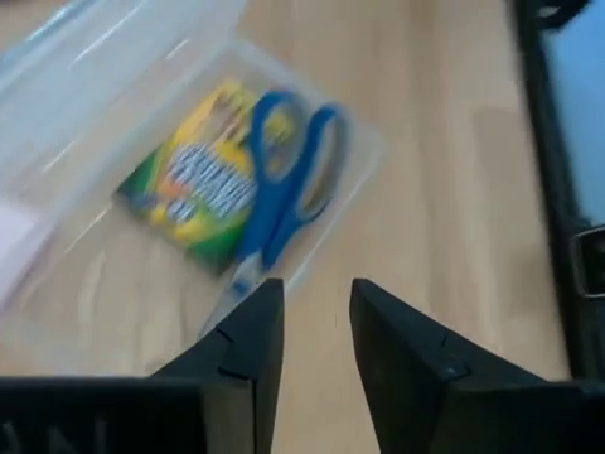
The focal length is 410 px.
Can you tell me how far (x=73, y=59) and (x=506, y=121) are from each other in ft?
1.067

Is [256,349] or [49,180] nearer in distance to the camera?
[256,349]

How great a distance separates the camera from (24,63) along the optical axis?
262mm

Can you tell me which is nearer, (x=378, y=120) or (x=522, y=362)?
(x=522, y=362)

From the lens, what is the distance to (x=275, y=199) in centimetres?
23.4

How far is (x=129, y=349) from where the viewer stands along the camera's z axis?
22.2 cm

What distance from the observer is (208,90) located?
284 millimetres

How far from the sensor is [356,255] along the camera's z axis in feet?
0.882

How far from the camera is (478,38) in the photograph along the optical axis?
354 mm

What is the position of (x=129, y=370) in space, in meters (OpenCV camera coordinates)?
(-0.096, 0.079, 0.219)

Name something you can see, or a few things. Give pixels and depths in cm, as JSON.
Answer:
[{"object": "yellow-green crayon box", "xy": [193, 177], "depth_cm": 23.3}]

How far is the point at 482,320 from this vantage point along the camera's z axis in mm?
273

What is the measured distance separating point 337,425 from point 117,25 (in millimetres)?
305

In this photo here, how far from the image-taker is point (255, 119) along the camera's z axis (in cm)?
24.7

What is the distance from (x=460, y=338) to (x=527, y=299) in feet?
0.816

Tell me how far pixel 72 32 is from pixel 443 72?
0.920 ft

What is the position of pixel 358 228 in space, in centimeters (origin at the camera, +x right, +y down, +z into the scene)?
(3.7, 0.1, 27.5)

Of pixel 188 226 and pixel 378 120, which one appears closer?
pixel 188 226
